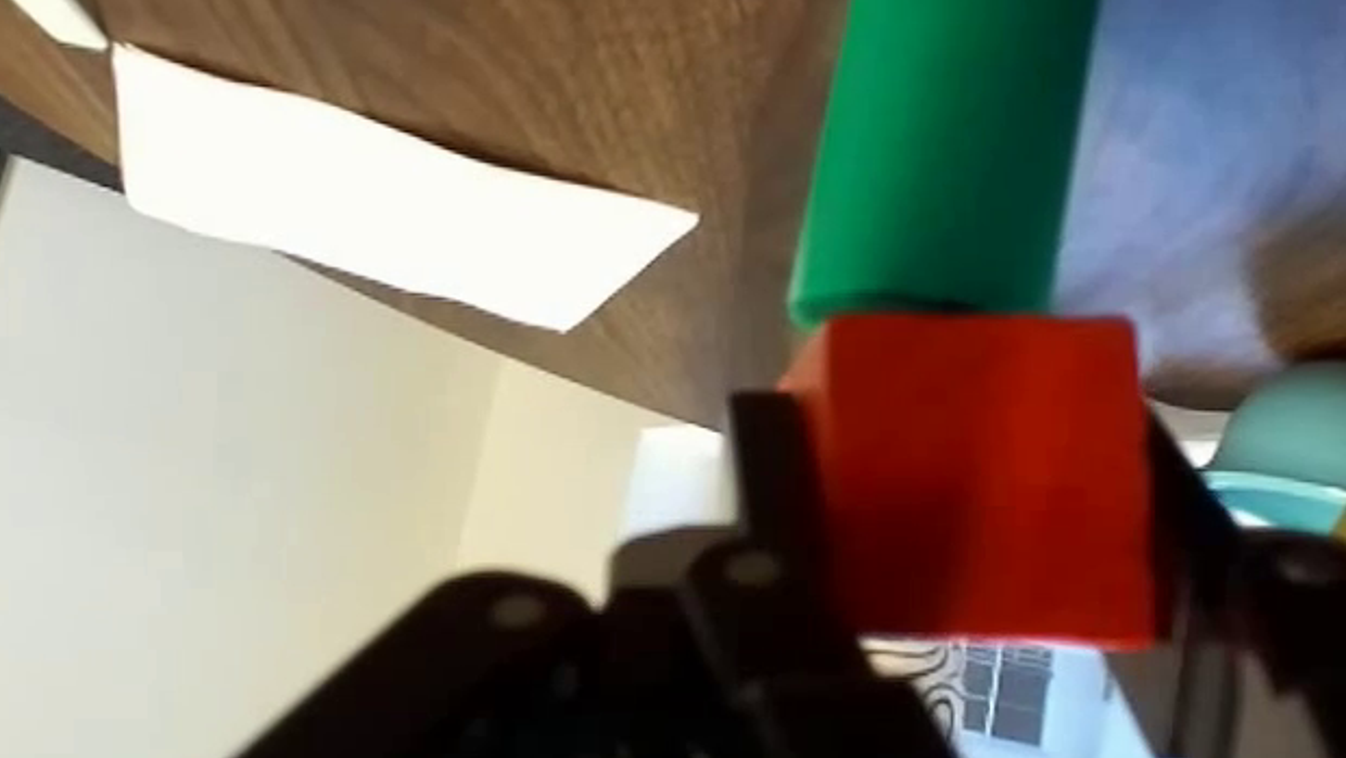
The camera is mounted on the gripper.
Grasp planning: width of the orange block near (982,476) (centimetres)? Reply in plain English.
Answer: The real-world width of the orange block near (982,476) is close to 3.0 cm.
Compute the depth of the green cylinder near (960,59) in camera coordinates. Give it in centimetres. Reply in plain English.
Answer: The distance between the lens and the green cylinder near (960,59) is 17.4 cm.
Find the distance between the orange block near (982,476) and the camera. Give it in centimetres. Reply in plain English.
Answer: The orange block near (982,476) appears at a camera distance of 14.3 cm.
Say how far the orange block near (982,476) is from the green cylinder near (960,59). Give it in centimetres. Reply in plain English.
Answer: Straight-line distance, the orange block near (982,476) to the green cylinder near (960,59): 5.3 cm.
